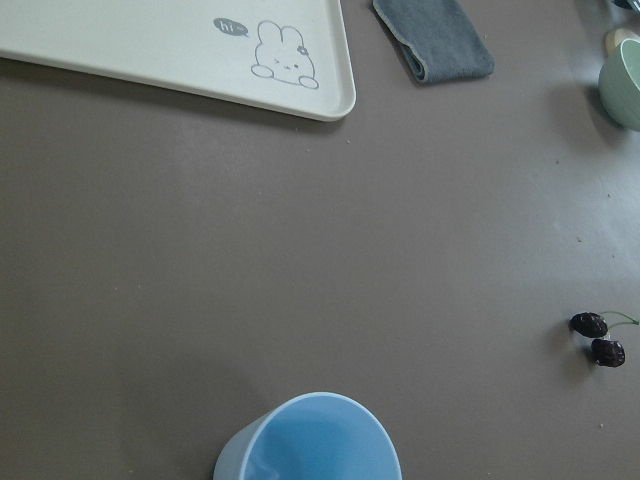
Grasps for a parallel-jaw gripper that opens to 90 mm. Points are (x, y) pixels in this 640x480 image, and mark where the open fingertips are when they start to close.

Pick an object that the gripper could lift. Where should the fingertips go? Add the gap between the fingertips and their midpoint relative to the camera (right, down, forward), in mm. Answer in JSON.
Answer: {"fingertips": [[563, 333], [590, 305]], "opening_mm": 59, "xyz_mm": [252, 75, 456]}

